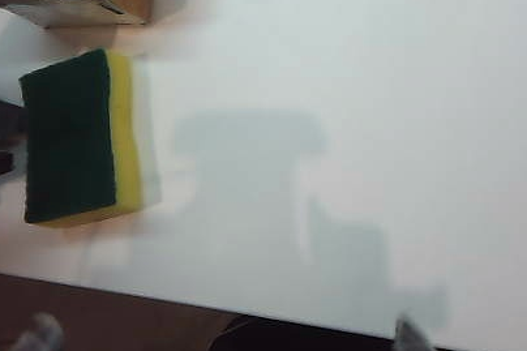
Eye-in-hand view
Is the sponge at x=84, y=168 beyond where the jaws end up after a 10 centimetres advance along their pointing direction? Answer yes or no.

Yes.

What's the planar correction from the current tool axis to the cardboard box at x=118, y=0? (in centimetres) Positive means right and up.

(-10.3, -6.2)

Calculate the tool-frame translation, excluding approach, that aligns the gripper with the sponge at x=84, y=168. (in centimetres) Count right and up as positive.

(-12.2, -15.1)

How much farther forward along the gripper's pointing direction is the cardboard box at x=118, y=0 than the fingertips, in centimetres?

28.5

